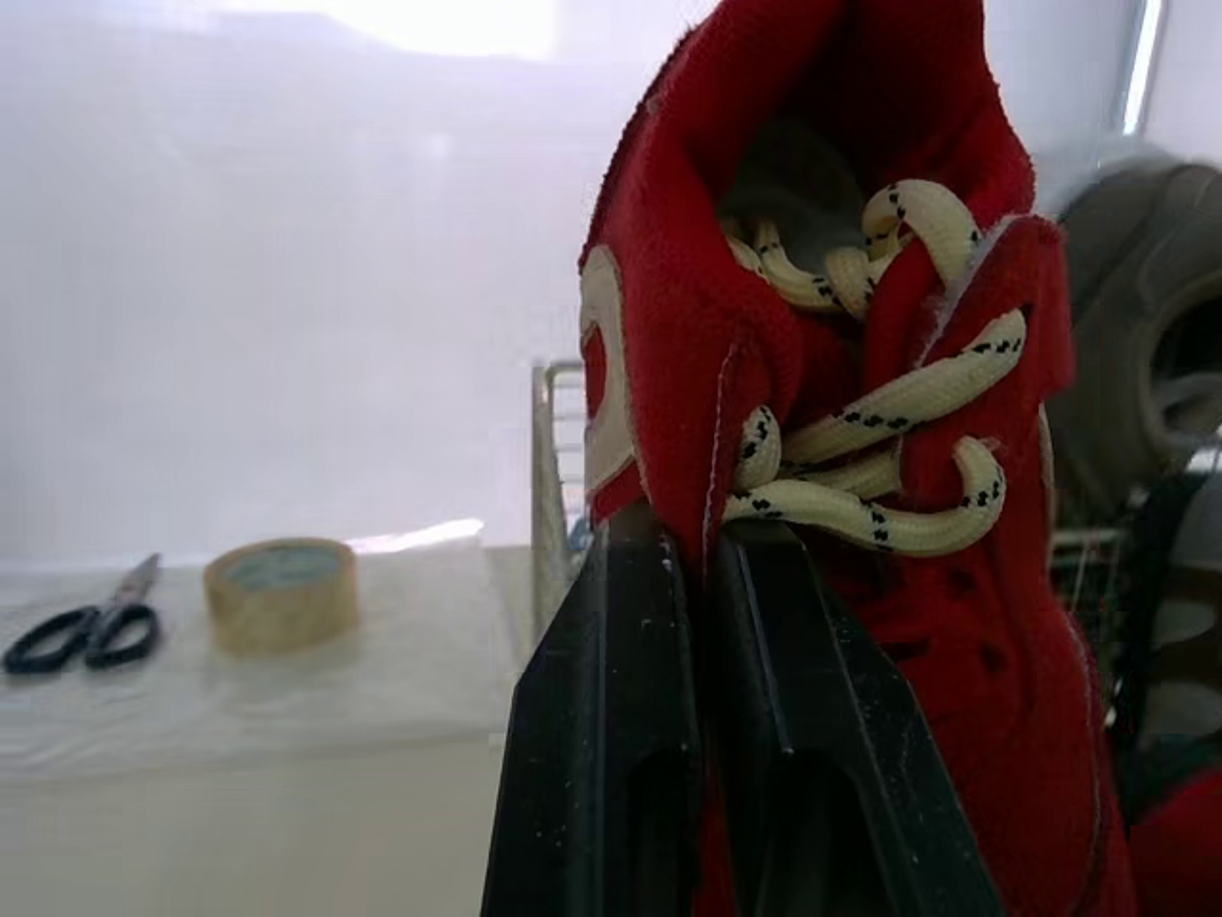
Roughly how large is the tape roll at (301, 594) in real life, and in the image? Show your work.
Real size ≈ 10.0 cm
Edges: (206, 603), (356, 590)
Size in the image = √((356 − 206)² + (603 − 590)²) = 151 px
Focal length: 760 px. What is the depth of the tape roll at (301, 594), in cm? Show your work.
Depth = focal length × real size / size in the image = 760 × 10.0 / 151 = 50.3 cm
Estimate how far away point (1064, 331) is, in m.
0.096
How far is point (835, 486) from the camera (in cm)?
9.1
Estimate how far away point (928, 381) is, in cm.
8.6
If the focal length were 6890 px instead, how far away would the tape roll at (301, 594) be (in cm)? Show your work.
Depth = focal length × real size / size in the image = 6890 × 10.0 / 151 = 456.3 cm
